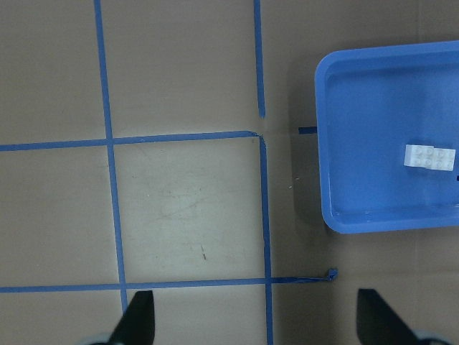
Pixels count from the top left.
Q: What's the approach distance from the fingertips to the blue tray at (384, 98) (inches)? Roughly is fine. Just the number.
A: 14
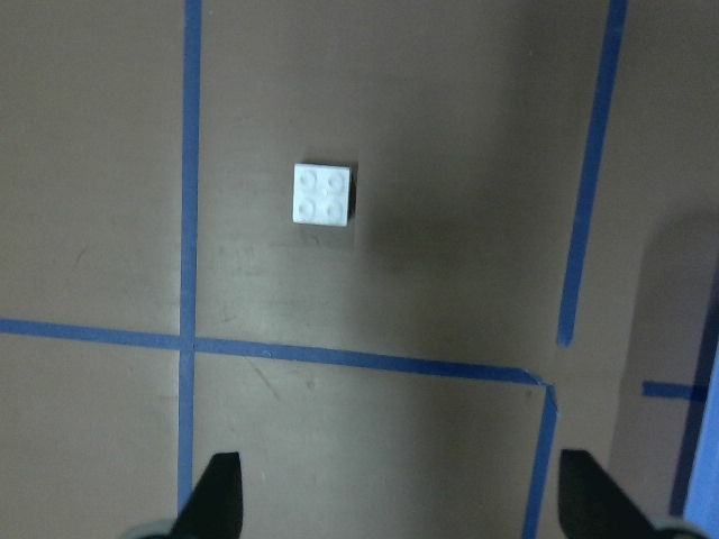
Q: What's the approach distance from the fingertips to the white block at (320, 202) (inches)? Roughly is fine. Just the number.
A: 6
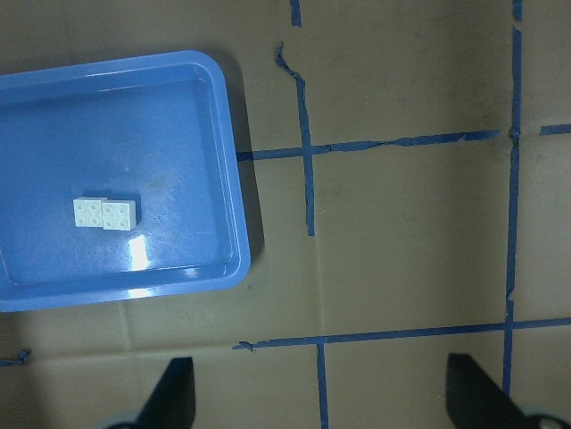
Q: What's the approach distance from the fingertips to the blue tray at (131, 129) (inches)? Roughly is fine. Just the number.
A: 13
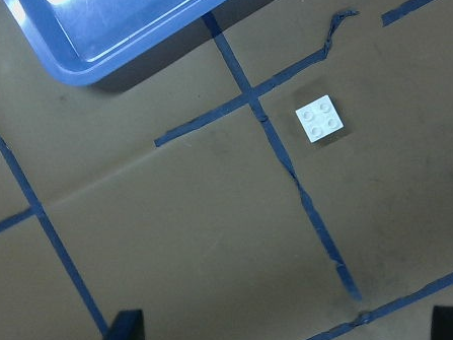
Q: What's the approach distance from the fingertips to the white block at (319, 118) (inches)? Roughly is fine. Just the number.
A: 10
